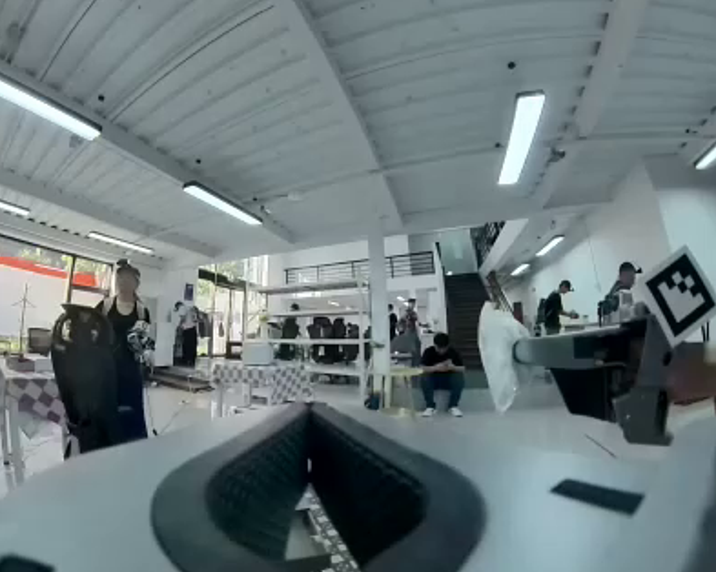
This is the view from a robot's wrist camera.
How far off is the spot at pixel (483,206) from whoever took this picture (m)? Answer in a sentence.

The spot at pixel (483,206) is at a depth of 3.92 metres.

Estimate the real-world distance between the spot at pixel (276,128) and the spot at pixel (483,206). Give it in m. Answer in a sentence.

The actual distance between the spot at pixel (276,128) and the spot at pixel (483,206) is close to 3.15 metres.

The spot at pixel (272,133) and the spot at pixel (245,363): which one is nearer to the camera? Answer in a sentence.

From the camera's viewpoint, the closer of the spot at pixel (272,133) and the spot at pixel (245,363) is the spot at pixel (272,133).

Could you estimate how far the spot at pixel (490,115) is from the camera (m)? Answer in a sentence.

The distance from the camera to the spot at pixel (490,115) is 2.17 metres.

farther from camera: the spot at pixel (274,170) or the spot at pixel (232,153)? Answer in a sentence.

From the camera's viewpoint, the farther of the spot at pixel (274,170) and the spot at pixel (232,153) is the spot at pixel (274,170).

How far away does the spot at pixel (276,128) sit from the point where this was shot (m)? Answer in a sentence.

The camera sees the spot at pixel (276,128) at a depth of 2.14 metres.

Could you tell me how far apart the spot at pixel (274,170) and the spot at pixel (490,115) really are (m)? Answer in a sentence.

As the crow flies, the spot at pixel (274,170) to the spot at pixel (490,115) is 2.25 metres.

